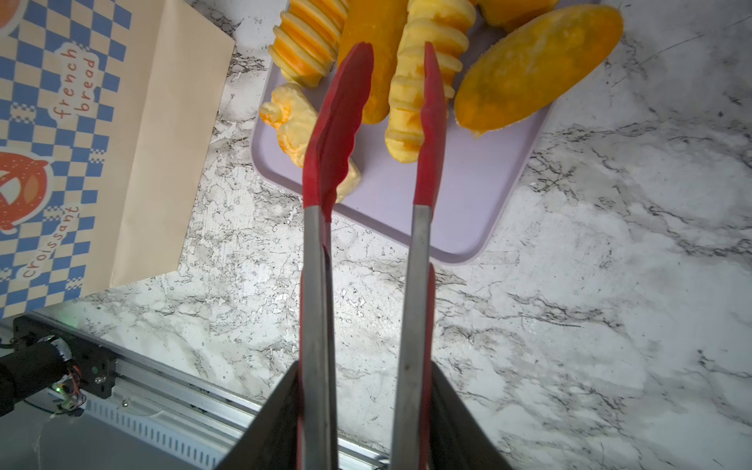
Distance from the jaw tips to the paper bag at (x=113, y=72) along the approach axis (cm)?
Close to 19.0 centimetres.
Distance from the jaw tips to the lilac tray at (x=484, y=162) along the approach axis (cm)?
Close to 19.2 centimetres.
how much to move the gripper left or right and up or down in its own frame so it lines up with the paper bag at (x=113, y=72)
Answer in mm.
Aligning the claw with the paper bag at (x=113, y=72) in the end effector's frame takes 217 millimetres left and 99 millimetres up.
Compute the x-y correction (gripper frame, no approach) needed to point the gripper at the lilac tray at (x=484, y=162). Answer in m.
Move the gripper 0.111 metres right and 0.028 metres up.
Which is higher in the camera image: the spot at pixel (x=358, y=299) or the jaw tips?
The spot at pixel (x=358, y=299) is higher in the camera image.
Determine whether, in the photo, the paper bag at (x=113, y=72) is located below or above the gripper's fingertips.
In the photo, the paper bag at (x=113, y=72) is above the gripper's fingertips.
